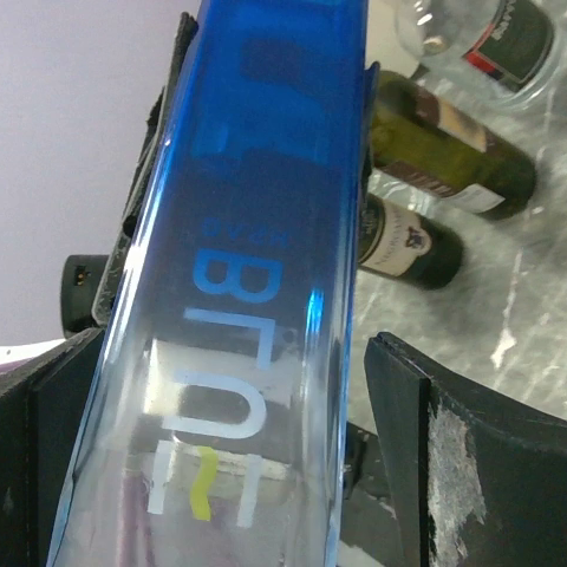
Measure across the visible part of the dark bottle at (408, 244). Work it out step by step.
Real span ≈ 6.4 cm
Edges: (398, 278), (418, 215)
Apparent span = √((418 - 398)² + (278 - 215)²) = 66 px
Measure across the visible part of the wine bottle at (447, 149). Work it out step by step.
Real span ≈ 6.8 cm
Edges: (423, 190), (467, 116)
Apparent span = √((467 - 423)² + (190 - 116)²) = 86 px
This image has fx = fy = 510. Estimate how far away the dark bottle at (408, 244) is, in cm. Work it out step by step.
Distance from the camera = focal length · real span / apparent span = 510 · 6.4 / 66 = 49.5 cm
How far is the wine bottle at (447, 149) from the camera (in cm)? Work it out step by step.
Distance from the camera = focal length · real span / apparent span = 510 · 6.8 / 86 = 40.3 cm
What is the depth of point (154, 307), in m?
0.120
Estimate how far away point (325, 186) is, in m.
0.140
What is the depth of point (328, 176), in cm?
14.1
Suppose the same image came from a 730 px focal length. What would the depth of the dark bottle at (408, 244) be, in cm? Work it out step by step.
Distance from the camera = focal length · real span / apparent span = 730 · 6.4 / 66 = 70.8 cm
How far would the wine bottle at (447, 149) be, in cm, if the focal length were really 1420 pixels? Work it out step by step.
Distance from the camera = focal length · real span / apparent span = 1420 · 6.8 / 86 = 112.3 cm
